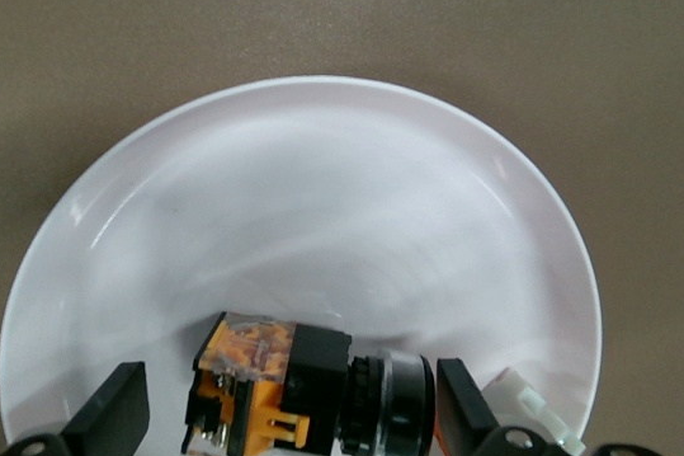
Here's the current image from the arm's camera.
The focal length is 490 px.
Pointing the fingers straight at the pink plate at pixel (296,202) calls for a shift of 0.2 cm to the right and 5.6 cm up.
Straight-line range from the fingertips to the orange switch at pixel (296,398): 3.3 cm.
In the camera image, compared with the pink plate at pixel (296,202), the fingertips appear lower.
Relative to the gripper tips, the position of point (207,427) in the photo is lower.
